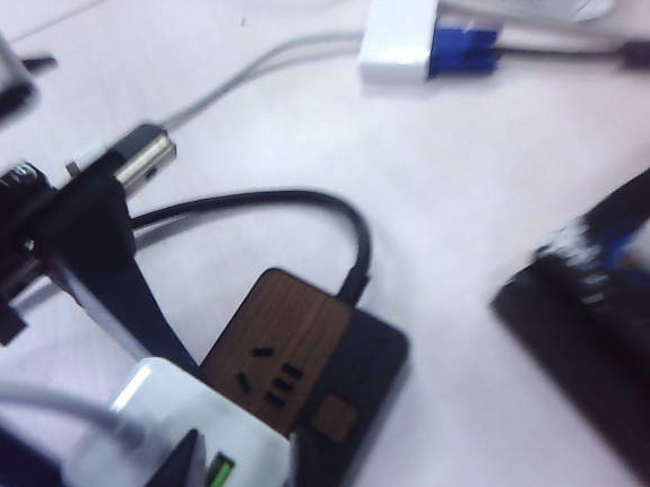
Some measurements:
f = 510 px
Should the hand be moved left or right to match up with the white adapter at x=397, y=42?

Right, that's it.

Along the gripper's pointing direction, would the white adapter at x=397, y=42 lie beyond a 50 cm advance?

no

